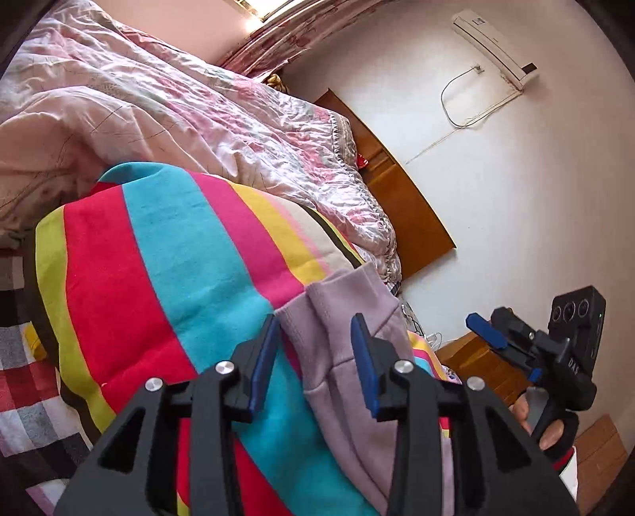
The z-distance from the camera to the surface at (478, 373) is 1.33 metres.
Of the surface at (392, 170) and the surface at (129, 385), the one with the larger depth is the surface at (392, 170).
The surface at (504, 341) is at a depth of 0.20 metres.
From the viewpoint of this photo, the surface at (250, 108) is 0.93 metres away.
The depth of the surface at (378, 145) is 1.55 metres.
